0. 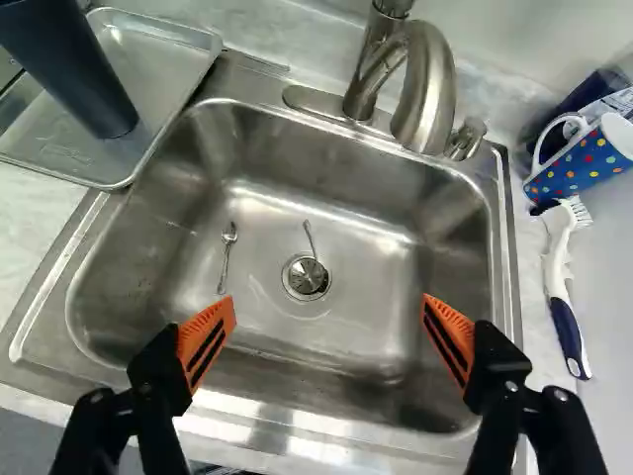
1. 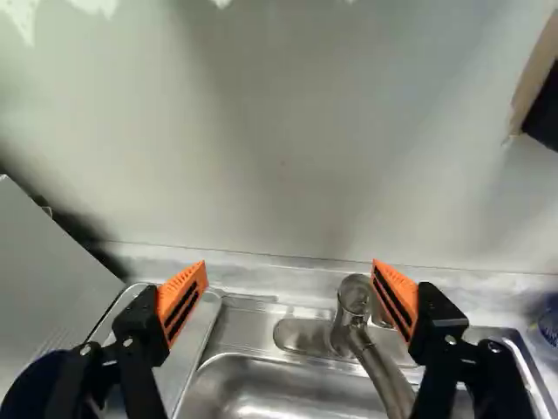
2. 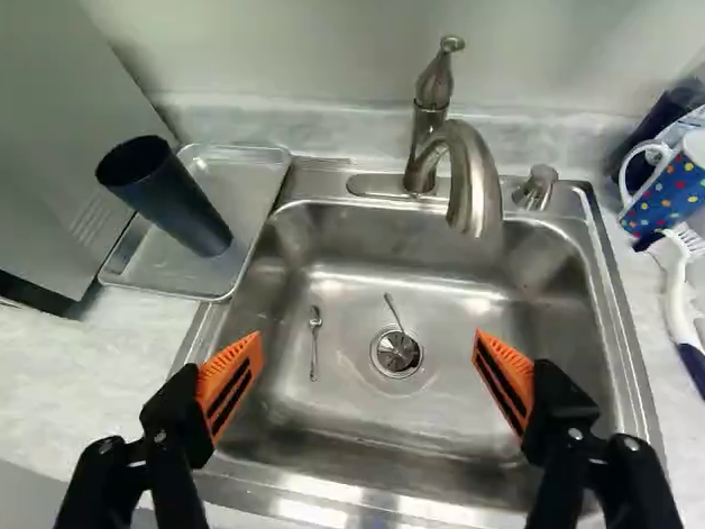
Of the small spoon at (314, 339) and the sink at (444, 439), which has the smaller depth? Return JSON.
{"result": "sink"}
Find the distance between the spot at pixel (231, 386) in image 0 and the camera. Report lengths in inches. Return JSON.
{"result_in": 11.2}
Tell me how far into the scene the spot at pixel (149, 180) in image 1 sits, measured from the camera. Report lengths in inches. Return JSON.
{"result_in": 13.2}
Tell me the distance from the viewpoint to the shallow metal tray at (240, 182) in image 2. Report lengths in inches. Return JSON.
{"result_in": 21.7}
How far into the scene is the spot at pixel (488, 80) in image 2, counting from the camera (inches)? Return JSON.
{"result_in": 16.9}
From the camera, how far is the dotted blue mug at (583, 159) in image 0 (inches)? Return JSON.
{"result_in": 13.4}
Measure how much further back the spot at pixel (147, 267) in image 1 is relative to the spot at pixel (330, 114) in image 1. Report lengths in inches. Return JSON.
{"result_in": 9.8}
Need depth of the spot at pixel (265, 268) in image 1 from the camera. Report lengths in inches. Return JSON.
{"result_in": 16.4}
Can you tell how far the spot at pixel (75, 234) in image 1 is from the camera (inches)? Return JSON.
{"result_in": 19.2}
